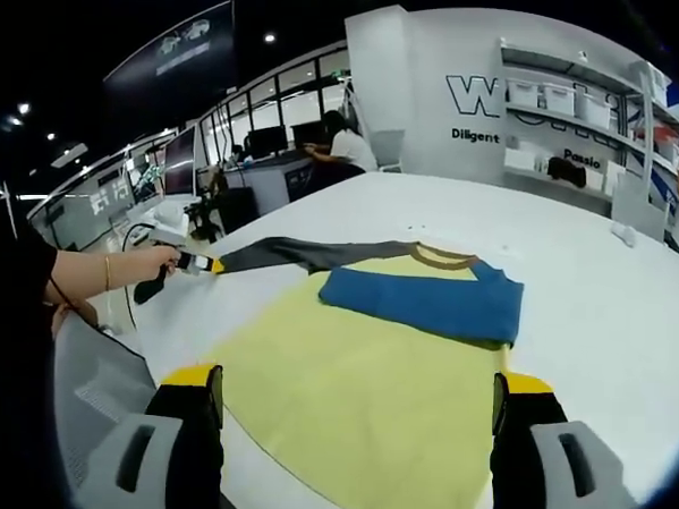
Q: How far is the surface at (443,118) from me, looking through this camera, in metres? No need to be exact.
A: Looks like 2.12 m.
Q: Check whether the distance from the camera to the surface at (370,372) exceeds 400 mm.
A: nope
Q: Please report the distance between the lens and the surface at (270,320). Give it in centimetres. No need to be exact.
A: Around 34 cm.
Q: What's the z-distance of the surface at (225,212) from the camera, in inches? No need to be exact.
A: The camera is 101 in from the surface at (225,212).
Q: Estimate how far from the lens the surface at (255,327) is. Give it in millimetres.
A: Depth: 333 mm.
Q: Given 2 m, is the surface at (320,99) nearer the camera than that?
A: nope
